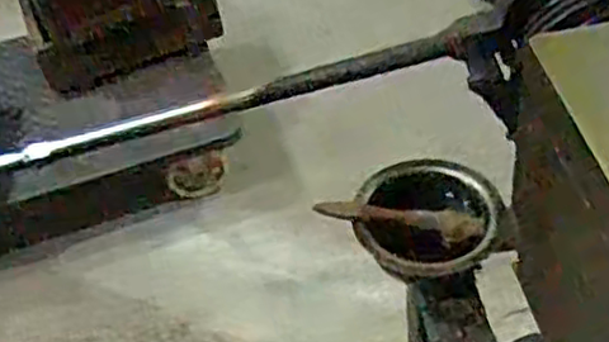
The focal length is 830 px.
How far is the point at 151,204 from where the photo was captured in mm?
1899

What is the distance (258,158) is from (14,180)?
0.518 m

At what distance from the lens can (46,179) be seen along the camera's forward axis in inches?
64.98

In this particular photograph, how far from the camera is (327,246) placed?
1.673 m

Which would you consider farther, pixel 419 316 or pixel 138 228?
pixel 138 228

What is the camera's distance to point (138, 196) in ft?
6.178

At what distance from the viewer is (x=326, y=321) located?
1563 mm

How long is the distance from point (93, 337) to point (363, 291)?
54.1 centimetres

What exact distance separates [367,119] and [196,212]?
437 mm

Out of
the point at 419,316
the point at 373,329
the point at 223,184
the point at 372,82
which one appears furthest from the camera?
the point at 223,184

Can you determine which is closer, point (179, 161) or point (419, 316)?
point (419, 316)

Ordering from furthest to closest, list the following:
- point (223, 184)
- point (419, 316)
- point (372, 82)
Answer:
point (223, 184) > point (372, 82) > point (419, 316)

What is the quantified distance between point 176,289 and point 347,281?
0.347 metres

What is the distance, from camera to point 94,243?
5.837 feet

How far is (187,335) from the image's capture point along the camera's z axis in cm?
160.3

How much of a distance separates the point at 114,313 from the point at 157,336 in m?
0.109

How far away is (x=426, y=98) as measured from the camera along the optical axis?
1.724 meters

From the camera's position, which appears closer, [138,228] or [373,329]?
[373,329]

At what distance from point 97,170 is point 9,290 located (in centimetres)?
33.7

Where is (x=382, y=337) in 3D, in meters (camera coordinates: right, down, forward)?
(0.143, 0.307, 1.519)

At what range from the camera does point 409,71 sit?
165.1 centimetres

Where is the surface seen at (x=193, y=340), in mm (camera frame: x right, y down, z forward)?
(-214, 326, 1591)

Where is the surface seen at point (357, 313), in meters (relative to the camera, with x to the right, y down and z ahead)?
(0.100, 0.270, 1.562)
